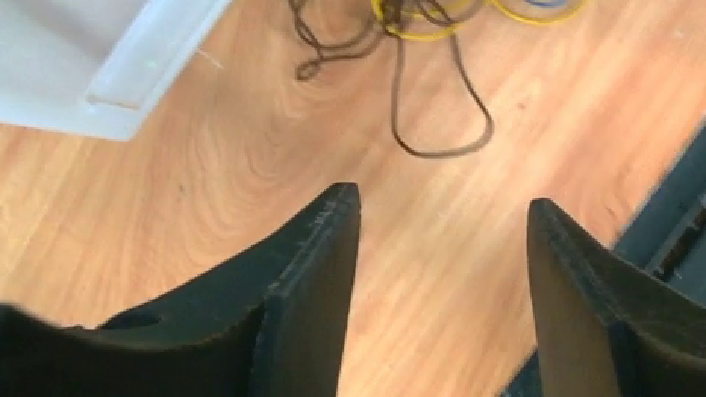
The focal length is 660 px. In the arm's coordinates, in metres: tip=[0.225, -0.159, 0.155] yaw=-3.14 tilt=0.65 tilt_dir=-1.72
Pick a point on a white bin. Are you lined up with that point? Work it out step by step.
White bin: pixel (17, 41)
Where the gripper would land if lowered straight down: (410, 87)
Error right in the picture ≈ -0.145 m
Error up in the picture ≈ 0.023 m
Picture right, in the arm's axes = (cos(yaw), sin(yaw)) = (cos(-3.14), sin(-3.14)) = (-1.000, -0.002)
Picture up, in the arm's axes = (-sin(yaw), cos(yaw)) = (0.002, -1.000)
Move = error right × picture right + error up × picture up = -0.145 × (-1.000, -0.002) + 0.023 × (0.002, -1.000) = (0.145, -0.023) m
Target = tip + move = (0.225, -0.159) + (0.145, -0.023) = (0.370, -0.182) m
Length of the move = √(0.145² + (-0.023)²) = 0.147 m
Lined up (within 0.02 m)? 0.147 ≥ 0.02, so no
